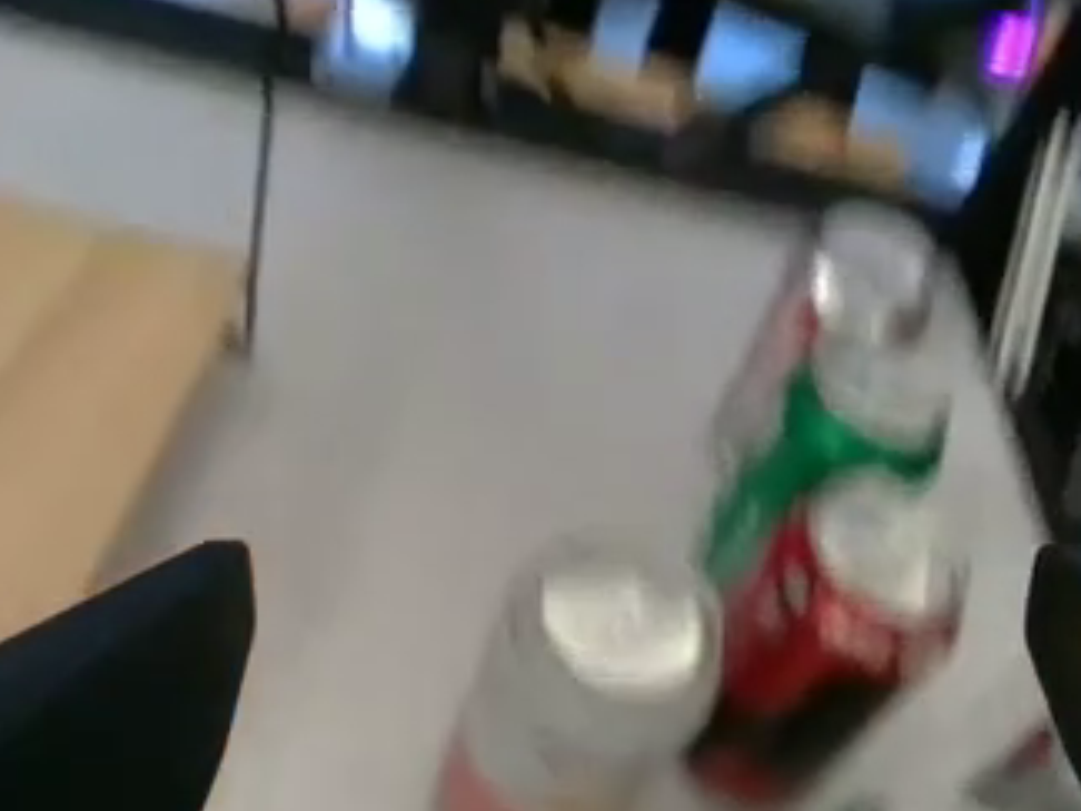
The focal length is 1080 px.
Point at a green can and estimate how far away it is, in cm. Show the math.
Location: (865, 402)
Edge pixels: (717, 497), (943, 374)
Size in the image = √((943 - 717)² + (497 - 374)²) = 257 px
Real size ≈ 10.0 cm
Depth = focal length · real size / size in the image = 1080 · 10.0 / 257 = 42.0 cm
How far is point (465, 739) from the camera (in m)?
0.332
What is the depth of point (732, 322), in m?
0.629
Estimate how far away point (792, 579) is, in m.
0.336
